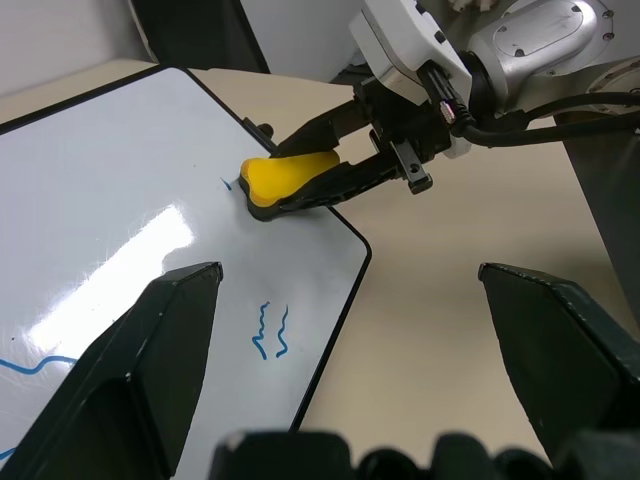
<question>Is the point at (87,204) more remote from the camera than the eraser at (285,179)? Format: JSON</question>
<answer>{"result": false}</answer>
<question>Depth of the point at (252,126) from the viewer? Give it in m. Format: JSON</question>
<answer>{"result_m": 0.285}</answer>
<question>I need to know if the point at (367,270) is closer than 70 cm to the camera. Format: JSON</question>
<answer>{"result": true}</answer>
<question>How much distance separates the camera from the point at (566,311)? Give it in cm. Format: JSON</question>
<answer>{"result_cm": 7.0}</answer>
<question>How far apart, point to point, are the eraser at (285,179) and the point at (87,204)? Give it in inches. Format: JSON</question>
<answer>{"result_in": 4.3}</answer>
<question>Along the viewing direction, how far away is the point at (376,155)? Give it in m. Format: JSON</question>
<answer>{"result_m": 0.232}</answer>
